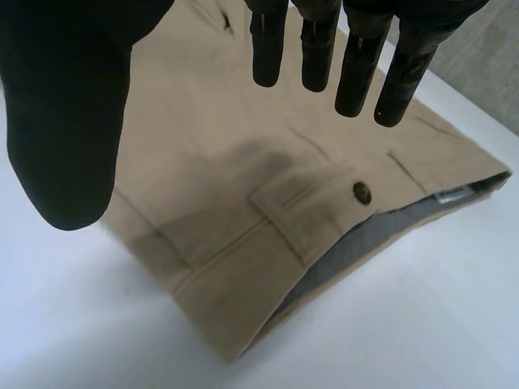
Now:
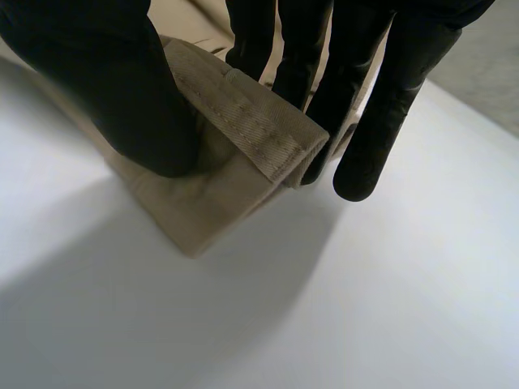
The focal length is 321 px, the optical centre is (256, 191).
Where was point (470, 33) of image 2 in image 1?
out of view
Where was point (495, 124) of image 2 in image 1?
out of view
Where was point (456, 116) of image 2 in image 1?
out of view
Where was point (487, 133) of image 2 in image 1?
out of view
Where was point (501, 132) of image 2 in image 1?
out of view
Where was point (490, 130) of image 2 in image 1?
out of view
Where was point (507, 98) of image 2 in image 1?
out of view
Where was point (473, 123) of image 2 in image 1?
out of view
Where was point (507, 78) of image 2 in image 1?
out of view
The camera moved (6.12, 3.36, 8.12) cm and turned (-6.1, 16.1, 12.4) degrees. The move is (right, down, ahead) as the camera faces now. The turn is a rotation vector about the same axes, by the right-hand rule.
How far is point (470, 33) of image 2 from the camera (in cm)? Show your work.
In image 1: out of view, so can't triangulate
Depth: about 52.5 cm
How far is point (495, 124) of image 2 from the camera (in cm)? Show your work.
In image 1: out of view, so can't triangulate
Depth: about 55.3 cm
